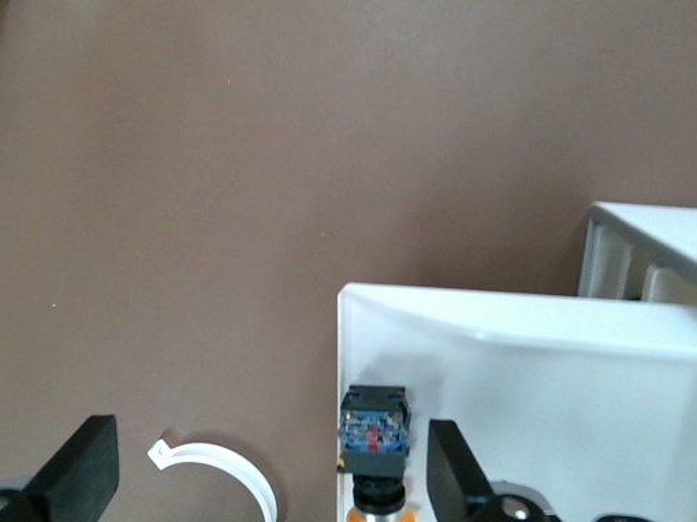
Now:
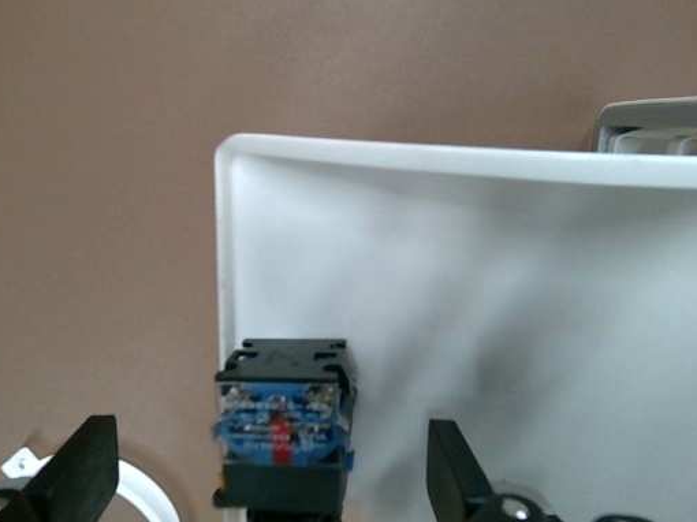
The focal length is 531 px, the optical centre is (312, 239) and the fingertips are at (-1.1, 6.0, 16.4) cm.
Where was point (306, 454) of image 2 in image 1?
[385, 447]
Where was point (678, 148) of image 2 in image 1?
[628, 252]
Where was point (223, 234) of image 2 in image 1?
[341, 332]
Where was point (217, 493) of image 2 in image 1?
[339, 466]
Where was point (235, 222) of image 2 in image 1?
[348, 327]
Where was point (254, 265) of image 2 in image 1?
[358, 348]
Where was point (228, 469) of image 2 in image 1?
[345, 453]
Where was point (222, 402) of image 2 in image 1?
[342, 420]
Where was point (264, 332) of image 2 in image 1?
[360, 382]
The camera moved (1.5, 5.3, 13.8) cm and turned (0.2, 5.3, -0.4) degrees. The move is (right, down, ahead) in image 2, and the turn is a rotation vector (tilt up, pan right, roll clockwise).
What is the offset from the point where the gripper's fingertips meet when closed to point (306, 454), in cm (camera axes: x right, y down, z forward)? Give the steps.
In image 1: (385, 447)
Lens distortion: small, but there's too little parallax to triangulate reliably
Depth: about 14.3 cm
Right of the camera = (x - centre x) * depth / focal length = (306 - 312) * 14.3 / 531 = -0.2 cm
Down from the camera = (y - centre y) * depth / focal length = (454 - 239) * 14.3 / 531 = 5.8 cm
From the fingertips = (right, down, depth) - fingertips = (-0.2, 5.8, 14.3) - (-1.1, 6.0, 16.4) = (0.9, -0.2, -2.1) cm
Between the fingers? yes
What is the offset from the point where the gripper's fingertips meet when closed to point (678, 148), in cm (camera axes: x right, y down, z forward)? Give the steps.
In image 1: (628, 252)
Lens distortion: small
Without the rotation = (628, 252) rotated by (-0.2, -5.3, 0.4) degrees = (565, 255)
Parallax in x = 565 - 678 = -113 px
Pixels from centre = 565 - 312 = 253 px
Depth = (focal length * move right - pixels from centre * move ahead) / parallax = (531 * 1.5 - 253 * 13.8) / (-113) = (796.5 - 3491.4) / (-113) = -2694.9 / (-113) = 23.8 cm
Right of the camera: about 16.6 cm
Down from the camera: about -4.2 cm
From the fingertips = (right, down, depth) - fingertips = (16.6, -4.2, 23.8) - (-1.1, 6.0, 16.4) = (17.7, -10.2, 7.4) cm
Between the fingers? no
